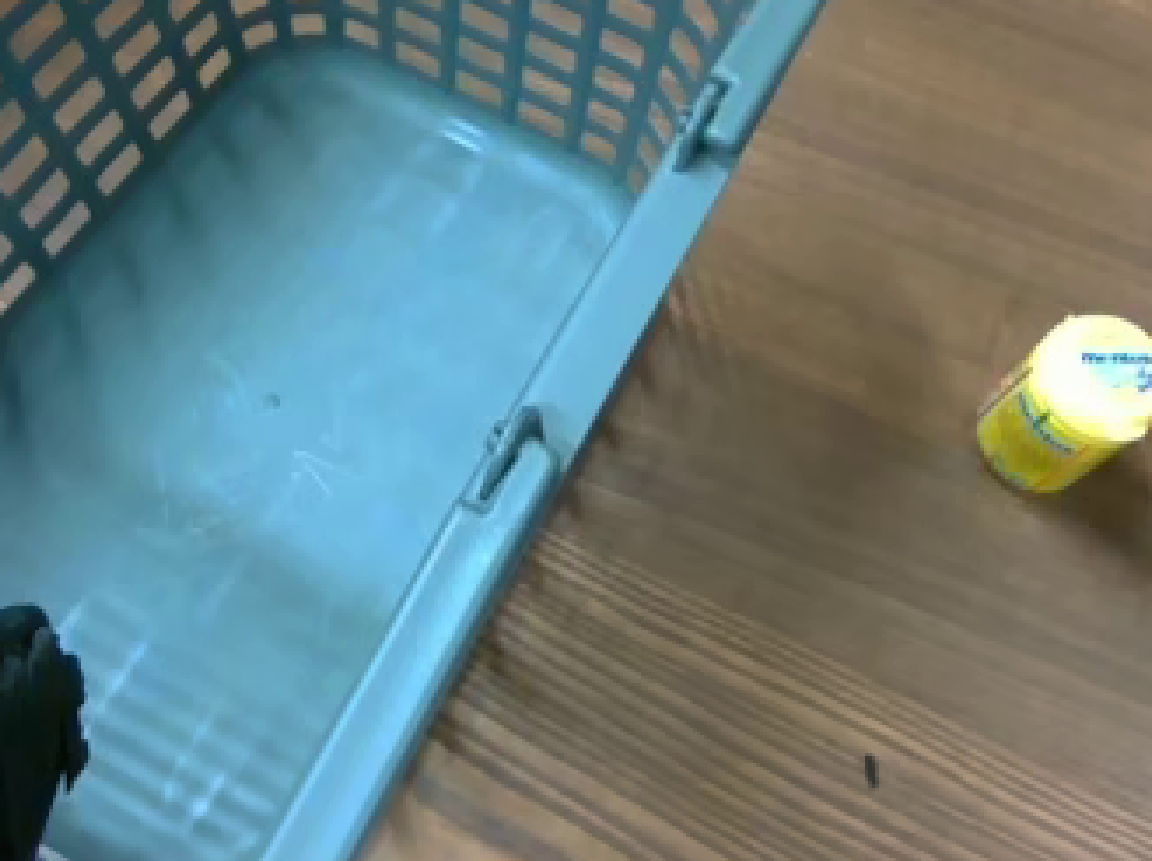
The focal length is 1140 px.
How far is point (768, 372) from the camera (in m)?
0.56
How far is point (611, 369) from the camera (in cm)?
25.7
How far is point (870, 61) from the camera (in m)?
0.68
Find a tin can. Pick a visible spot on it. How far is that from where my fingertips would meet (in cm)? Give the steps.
Where the fingertips would meet: pixel (631, 666), depth ~ 9.5 cm
Tin can: pixel (1080, 400), depth ~ 47.8 cm
Ahead = object depth - fingertip depth = 47.8 - 9.5 = 38.3 cm
Right of the fingertips ~ 18.5 cm
Down from the fingertips ~ 2.4 cm
Distance = sqrt(ahead**2 + right**2 + down**2) = sqrt(38.3**2 + 18.5**2 + 2.4**2) = 42.6 cm
